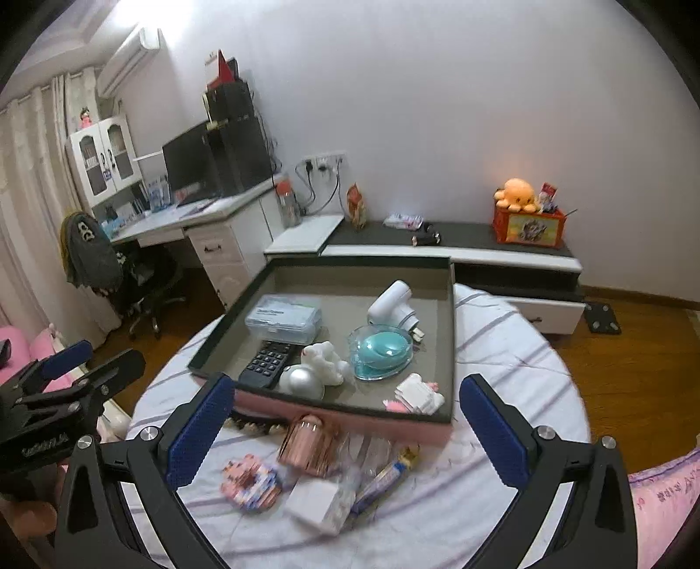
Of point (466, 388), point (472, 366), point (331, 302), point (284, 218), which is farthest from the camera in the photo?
point (284, 218)

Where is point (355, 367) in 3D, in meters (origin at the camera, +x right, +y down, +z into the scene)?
(0.011, 0.074, 0.294)

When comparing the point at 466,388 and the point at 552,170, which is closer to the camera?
the point at 466,388

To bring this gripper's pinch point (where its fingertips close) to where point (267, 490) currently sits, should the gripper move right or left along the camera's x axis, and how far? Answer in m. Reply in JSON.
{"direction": "left", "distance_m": 0.069}

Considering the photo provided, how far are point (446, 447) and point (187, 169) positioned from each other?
1.832m

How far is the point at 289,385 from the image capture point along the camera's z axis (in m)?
0.246

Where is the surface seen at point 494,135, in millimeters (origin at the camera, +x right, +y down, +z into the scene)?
(689, -759, 934)

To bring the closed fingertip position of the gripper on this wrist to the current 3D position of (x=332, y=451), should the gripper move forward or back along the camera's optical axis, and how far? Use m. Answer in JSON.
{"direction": "forward", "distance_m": 0.080}

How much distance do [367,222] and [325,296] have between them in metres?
1.070

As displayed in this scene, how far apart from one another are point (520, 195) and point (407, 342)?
1.019 m

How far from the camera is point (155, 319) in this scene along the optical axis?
1.644m

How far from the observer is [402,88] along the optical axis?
933 mm

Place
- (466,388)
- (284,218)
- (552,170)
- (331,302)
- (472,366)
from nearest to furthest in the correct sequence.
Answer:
(466,388), (472,366), (331,302), (552,170), (284,218)

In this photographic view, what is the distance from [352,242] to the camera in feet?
4.101

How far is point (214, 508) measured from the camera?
0.181 metres

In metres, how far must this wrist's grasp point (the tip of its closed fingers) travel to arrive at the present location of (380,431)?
0.117

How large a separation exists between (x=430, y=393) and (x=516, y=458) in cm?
17.2

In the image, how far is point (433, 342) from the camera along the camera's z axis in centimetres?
30.8

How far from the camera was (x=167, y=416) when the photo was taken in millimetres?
272

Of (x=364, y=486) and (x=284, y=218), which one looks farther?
(x=284, y=218)

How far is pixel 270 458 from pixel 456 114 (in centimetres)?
135.7

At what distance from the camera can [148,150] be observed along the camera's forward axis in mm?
1510

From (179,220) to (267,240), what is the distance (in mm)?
473

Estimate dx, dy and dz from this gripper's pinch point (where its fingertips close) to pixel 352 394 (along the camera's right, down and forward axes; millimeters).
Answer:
(7, 62, 143)

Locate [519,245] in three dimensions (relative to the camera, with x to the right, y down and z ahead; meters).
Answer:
(0.783, -0.246, 1.007)

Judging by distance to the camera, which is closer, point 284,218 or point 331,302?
point 331,302

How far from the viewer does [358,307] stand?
0.384 m
